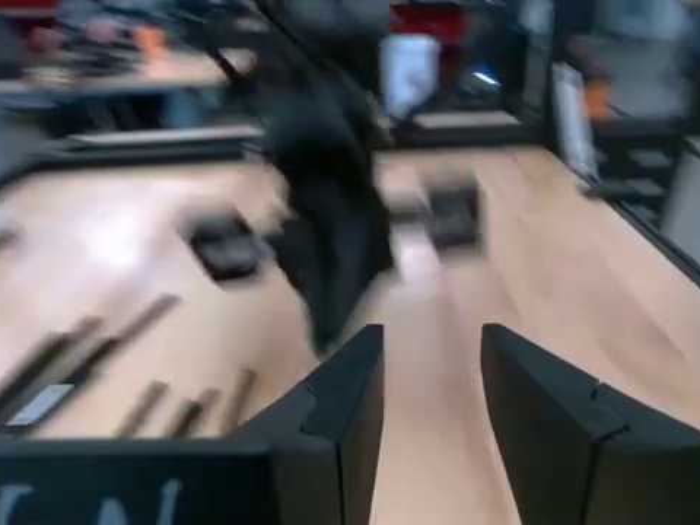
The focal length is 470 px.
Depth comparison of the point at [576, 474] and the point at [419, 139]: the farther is the point at [419, 139].
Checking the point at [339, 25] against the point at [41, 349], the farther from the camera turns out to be the point at [41, 349].
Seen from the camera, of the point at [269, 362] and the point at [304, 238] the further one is the point at [269, 362].
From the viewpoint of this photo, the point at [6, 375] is 13.1 inches away.
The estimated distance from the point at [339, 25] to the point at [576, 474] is 10.9 inches.
